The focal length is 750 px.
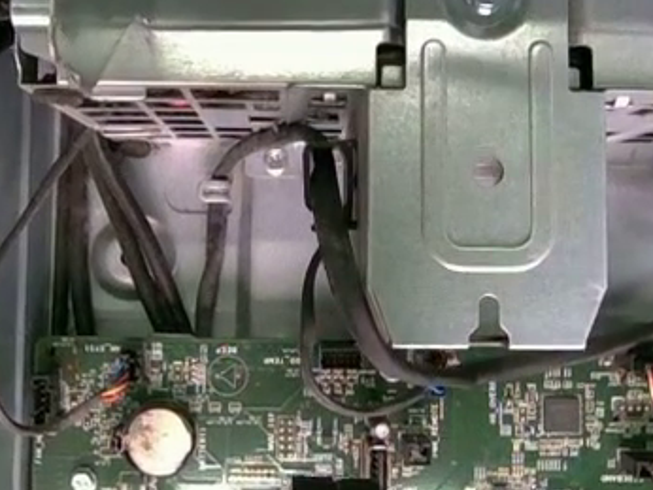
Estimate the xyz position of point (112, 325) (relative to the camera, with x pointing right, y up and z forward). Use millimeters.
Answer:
(-71, -27, 246)

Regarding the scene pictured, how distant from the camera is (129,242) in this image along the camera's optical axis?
9.35 inches

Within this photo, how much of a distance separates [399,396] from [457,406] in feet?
0.060

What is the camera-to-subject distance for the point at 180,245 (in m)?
0.247

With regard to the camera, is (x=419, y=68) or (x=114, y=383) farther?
(x=114, y=383)

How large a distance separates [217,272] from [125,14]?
12.6 centimetres

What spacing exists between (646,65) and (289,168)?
118 mm

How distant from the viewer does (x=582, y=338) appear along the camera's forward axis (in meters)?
0.153

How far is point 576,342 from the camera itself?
0.153 m

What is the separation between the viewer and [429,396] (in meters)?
0.235

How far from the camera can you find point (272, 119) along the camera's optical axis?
0.647ft

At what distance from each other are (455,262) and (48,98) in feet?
0.306

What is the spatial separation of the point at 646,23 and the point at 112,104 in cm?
12.2

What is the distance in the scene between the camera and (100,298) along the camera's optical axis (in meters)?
0.246

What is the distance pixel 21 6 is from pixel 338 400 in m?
0.167

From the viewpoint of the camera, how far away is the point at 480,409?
0.773 ft

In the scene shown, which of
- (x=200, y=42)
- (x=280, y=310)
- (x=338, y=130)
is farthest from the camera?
(x=280, y=310)

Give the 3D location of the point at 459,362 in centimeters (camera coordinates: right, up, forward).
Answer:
(4.0, -3.5, 23.1)

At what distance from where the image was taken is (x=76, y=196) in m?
0.241

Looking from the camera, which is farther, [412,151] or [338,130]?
[338,130]

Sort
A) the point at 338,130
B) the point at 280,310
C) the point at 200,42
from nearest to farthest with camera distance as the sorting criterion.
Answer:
1. the point at 200,42
2. the point at 338,130
3. the point at 280,310

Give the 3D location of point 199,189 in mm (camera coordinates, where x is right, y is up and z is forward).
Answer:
(-42, 18, 241)

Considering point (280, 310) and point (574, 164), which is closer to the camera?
point (574, 164)
